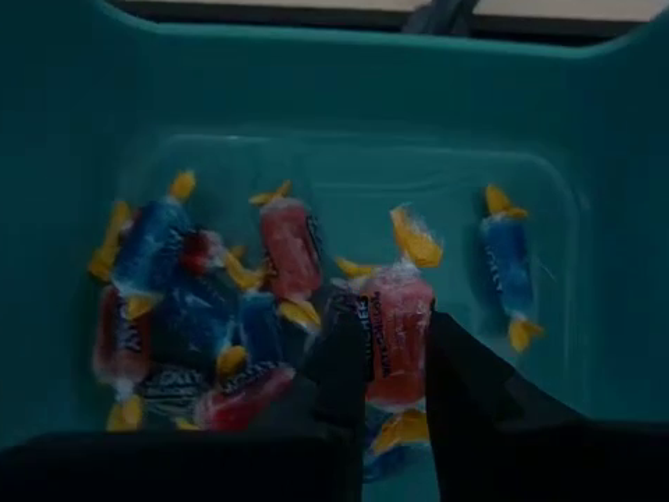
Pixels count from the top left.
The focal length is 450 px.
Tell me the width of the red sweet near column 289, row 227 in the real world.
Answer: 0.7 inches
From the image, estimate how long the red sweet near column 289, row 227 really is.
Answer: 1.3 inches
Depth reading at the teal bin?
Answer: 5.1 inches
